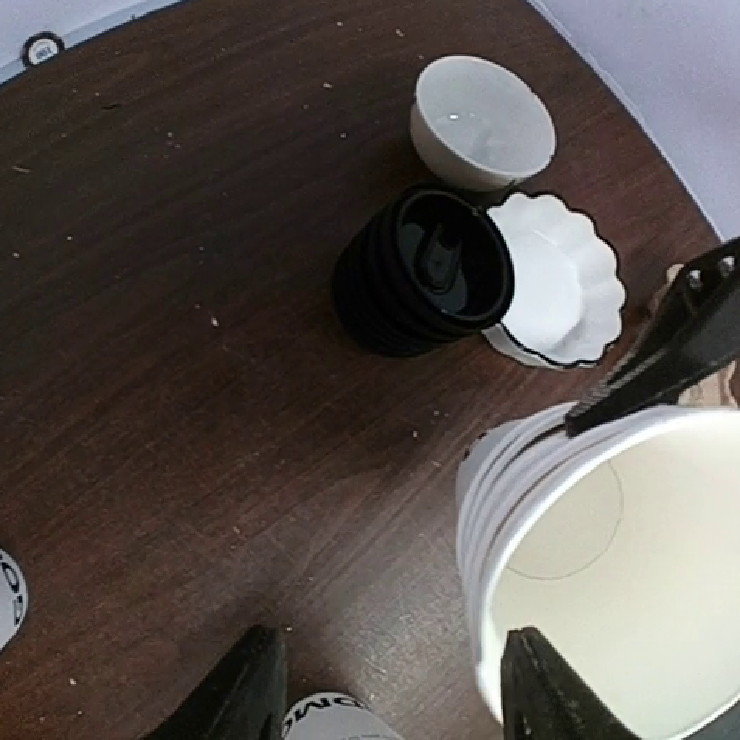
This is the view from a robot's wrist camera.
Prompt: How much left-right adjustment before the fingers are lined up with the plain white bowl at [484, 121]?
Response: right by 7.5cm

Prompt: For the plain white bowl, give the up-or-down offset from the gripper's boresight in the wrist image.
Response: up by 12.4cm

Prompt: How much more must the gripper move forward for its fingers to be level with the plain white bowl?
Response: 38.9cm

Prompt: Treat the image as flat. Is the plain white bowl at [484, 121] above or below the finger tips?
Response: above

